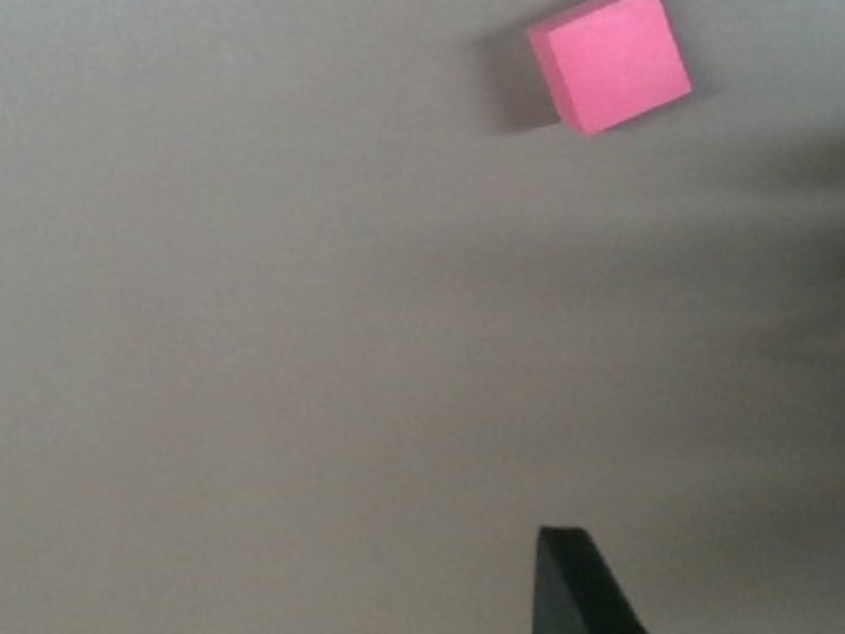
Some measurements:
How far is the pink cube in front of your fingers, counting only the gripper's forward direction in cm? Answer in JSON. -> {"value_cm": 35.6}
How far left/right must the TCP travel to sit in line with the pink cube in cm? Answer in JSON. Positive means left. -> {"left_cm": -16.5}
